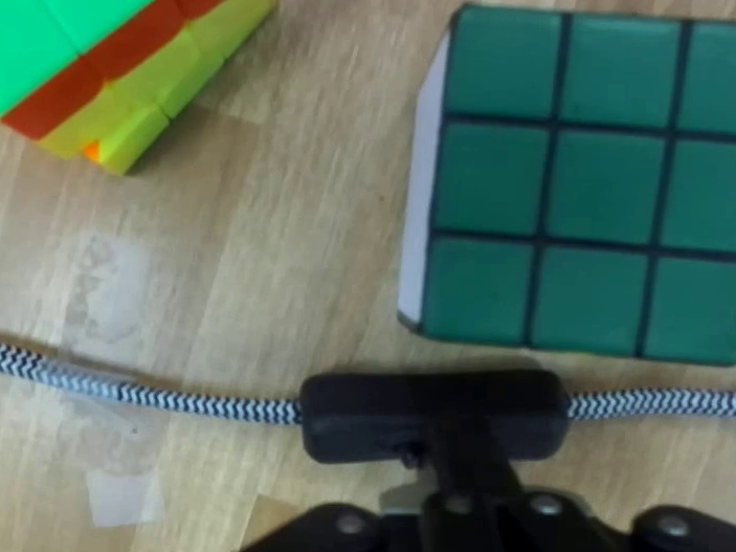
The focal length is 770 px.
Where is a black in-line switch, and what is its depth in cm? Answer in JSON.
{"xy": [359, 419], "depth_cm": 16.7}
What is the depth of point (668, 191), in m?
0.124
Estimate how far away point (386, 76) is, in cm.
17.6
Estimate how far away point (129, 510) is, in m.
0.191
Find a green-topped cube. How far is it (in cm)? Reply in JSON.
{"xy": [606, 188], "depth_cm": 12.4}
